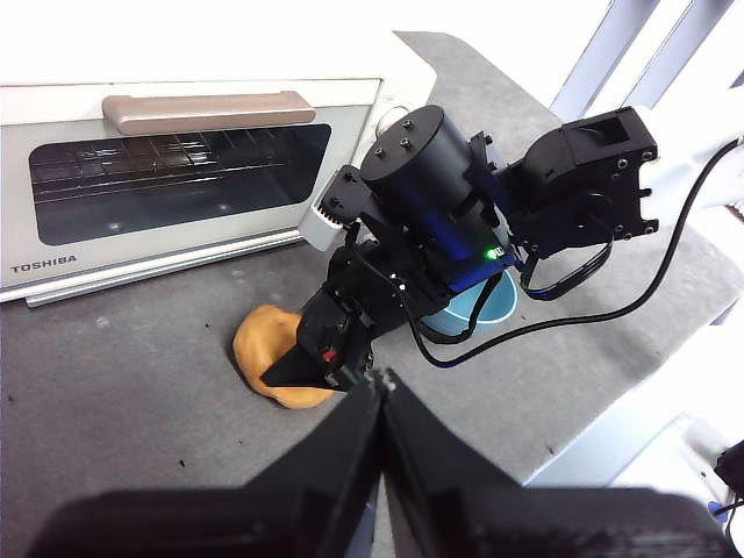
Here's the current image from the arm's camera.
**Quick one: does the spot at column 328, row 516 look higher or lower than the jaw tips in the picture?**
lower

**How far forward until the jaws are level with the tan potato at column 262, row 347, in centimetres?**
25.2 centimetres

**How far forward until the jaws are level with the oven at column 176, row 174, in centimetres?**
28.9 centimetres

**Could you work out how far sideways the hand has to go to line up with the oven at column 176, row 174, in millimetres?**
left by 152 millimetres

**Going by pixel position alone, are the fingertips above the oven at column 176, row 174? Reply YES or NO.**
NO

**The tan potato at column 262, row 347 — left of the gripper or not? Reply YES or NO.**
YES

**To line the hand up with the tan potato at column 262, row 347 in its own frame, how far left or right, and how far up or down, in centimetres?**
left by 9.1 centimetres, down by 11.7 centimetres

